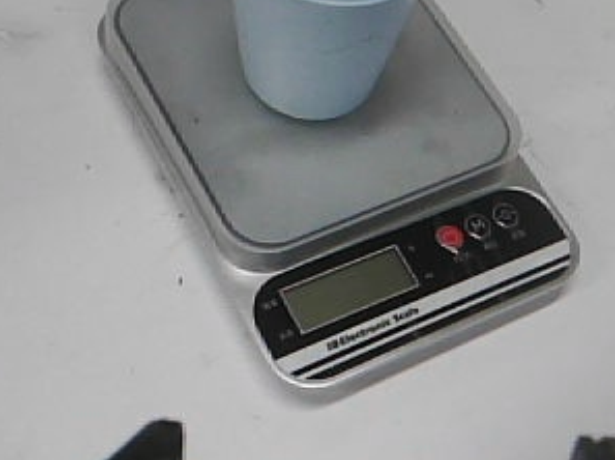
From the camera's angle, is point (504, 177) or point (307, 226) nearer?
point (307, 226)

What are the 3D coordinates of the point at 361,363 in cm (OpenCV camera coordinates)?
(2.1, 5.2, 39.2)

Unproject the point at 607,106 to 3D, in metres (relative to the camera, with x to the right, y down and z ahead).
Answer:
(0.150, -0.062, 0.499)

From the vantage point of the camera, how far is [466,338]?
423 millimetres

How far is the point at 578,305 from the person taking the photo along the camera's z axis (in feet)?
1.435

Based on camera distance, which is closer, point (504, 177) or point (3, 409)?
point (3, 409)

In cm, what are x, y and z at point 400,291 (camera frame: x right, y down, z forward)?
(3.8, 2.5, 40.8)

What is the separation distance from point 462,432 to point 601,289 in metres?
0.098

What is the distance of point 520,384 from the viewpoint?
1.361ft

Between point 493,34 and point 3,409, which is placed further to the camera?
point 493,34

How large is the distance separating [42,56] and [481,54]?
20.9 cm

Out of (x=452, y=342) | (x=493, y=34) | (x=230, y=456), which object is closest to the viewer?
(x=230, y=456)

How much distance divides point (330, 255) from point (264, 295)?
0.106 feet

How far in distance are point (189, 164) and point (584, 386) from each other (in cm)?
18.7

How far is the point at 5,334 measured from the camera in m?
0.406

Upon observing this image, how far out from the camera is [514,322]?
0.430 metres

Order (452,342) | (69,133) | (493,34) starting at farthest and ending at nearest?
(493,34)
(69,133)
(452,342)

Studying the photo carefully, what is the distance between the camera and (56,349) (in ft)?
1.328

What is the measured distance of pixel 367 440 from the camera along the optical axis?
39.6 centimetres

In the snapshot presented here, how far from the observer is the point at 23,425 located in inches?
15.27

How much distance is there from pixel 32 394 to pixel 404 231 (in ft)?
0.522

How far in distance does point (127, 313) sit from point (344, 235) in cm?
9.3

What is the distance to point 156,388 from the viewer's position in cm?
40.0
